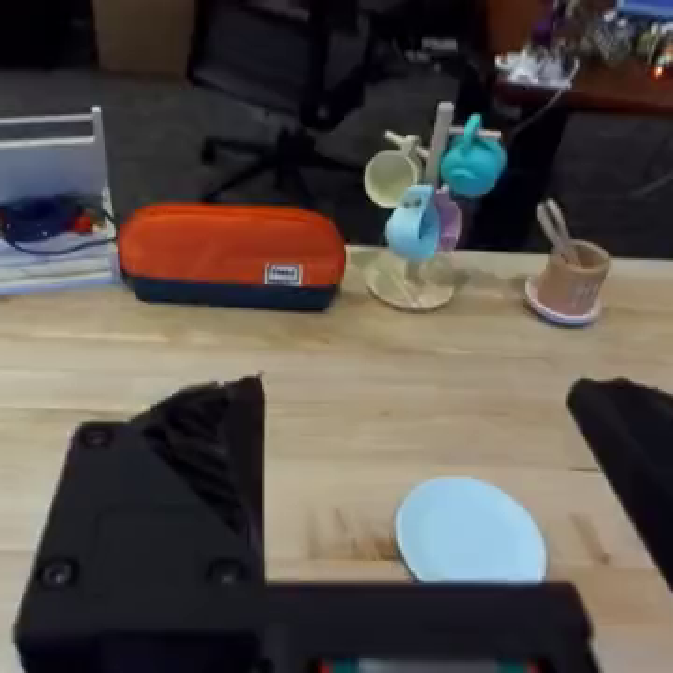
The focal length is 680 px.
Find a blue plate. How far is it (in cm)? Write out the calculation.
Location: (470, 541)
Opposite edges: (397, 529), (537, 529)
Size in the image = 537 - 397 = 140 px
Actual size ≈ 11.2 cm
Depth = focal length · actual size / size in the image = 680 · 11.2 / 140 = 54.4 cm
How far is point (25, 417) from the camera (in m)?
0.599
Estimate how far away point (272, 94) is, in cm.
203.7
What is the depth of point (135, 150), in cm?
265.5
